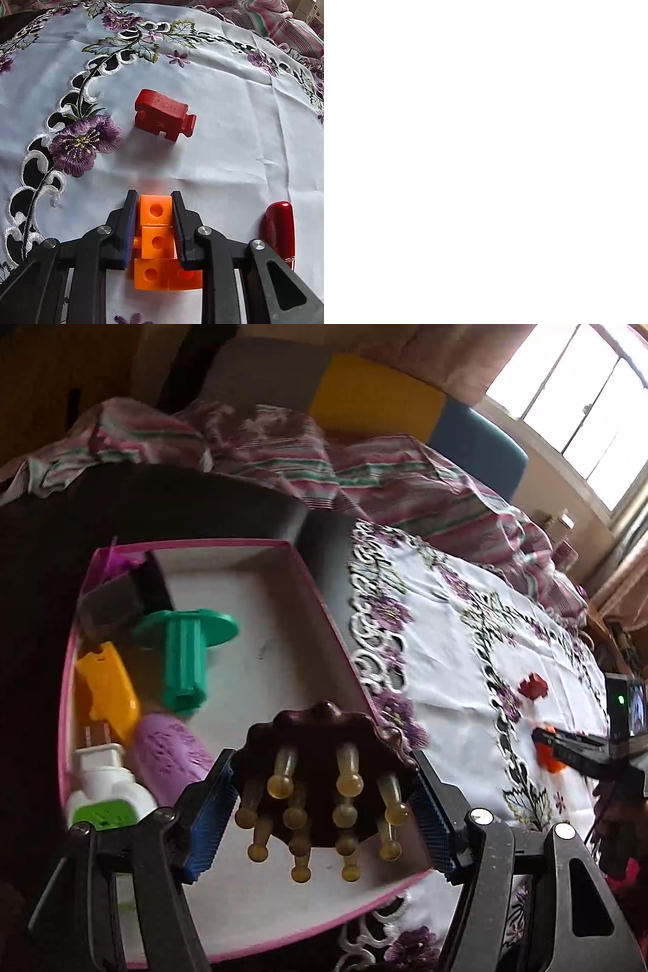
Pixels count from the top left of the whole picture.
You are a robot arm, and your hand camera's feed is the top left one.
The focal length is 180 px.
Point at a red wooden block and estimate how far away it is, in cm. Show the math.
Position in the image: (163, 116)
Endpoints: (135, 104), (194, 129)
Span in pixels = sqrt((194 - 135)^2 + (129 - 104)^2) = 64 px
Real span: about 4.6 cm
Distance from the camera = focal length * real span / span in pixels = 180 * 4.6 / 64 = 12.9 cm
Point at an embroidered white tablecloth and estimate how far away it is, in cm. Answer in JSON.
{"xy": [245, 134], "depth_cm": 16.2}
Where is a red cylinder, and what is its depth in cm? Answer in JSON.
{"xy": [279, 233], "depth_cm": 10.3}
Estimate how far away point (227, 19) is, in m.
0.280
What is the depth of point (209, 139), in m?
0.153
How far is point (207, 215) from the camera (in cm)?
12.3
